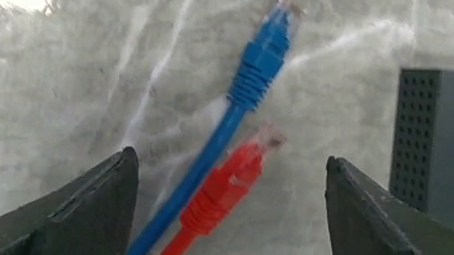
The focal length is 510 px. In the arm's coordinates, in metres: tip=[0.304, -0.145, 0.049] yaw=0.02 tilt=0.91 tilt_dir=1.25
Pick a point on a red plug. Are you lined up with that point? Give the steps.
Red plug: at (230, 181)
Going straight down, the gripper lands at: (194, 151)
Offset right in the picture ≈ 0.006 m
Offset up in the picture ≈ -0.007 m
Picture right, in the arm's axes = (cos(yaw), sin(yaw)) = (cos(0.02), sin(0.02)) = (1.000, 0.020)
Picture up, in the arm's axes = (-sin(yaw), cos(yaw)) = (-0.020, 1.000)
Move = offset right * picture right + offset up * picture up = 0.006 * (1.000, 0.020) + (-0.007) * (-0.020, 1.000) = (0.006, -0.007) m
Goal = tip + move = (0.304, -0.145) + (0.006, -0.007) = (0.310, -0.152) m
Length of the move = sqrt(0.006^2 + (-0.007)^2) = 0.009 m
Lined up (within 0.02 m)? 0.009 < 0.02, so yes
